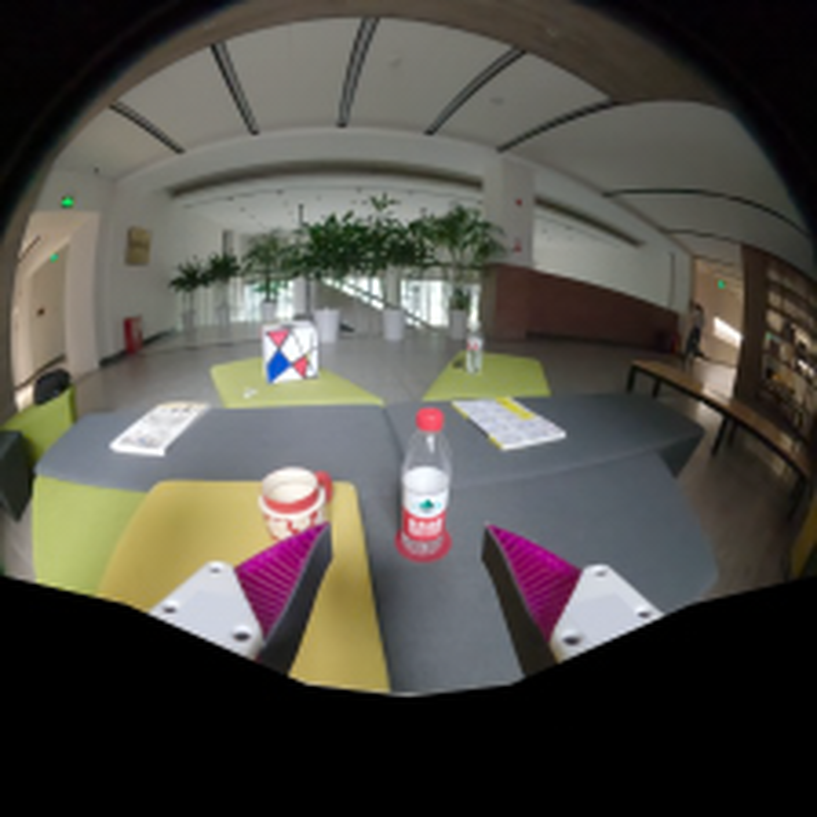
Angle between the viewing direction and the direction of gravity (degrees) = 67
